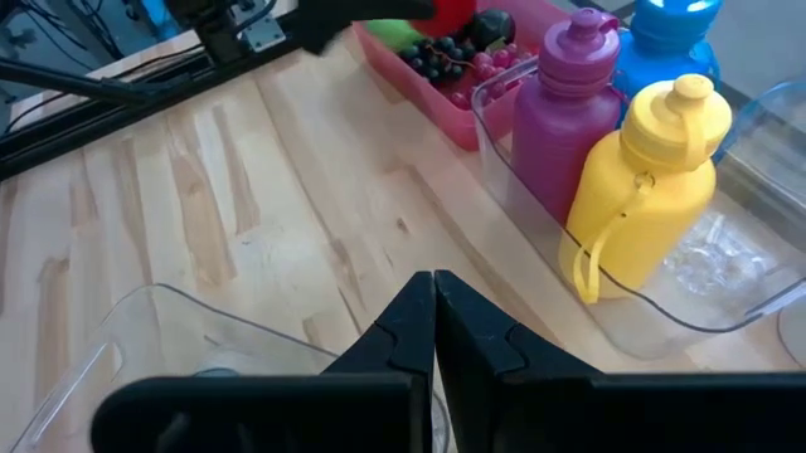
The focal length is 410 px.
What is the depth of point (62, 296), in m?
0.437
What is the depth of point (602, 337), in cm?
32.9
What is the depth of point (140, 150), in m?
0.552
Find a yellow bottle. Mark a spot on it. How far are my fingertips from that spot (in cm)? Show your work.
Where the fingertips would meet: at (441, 294), depth ≈ 10.9 cm
Yellow bottle: at (647, 183), depth ≈ 22.9 cm
Forward = object depth - fingertip depth = 22.9 - 10.9 = 12.0 cm
Right of the fingertips ≈ 12.8 cm
Down from the fingertips ≈ -4.2 cm
Total distance = sqrt(forward^2 + right^2 + down^2) = sqrt(12.0^2 + 12.8^2 + (-4.2)^2) = 18.0 cm
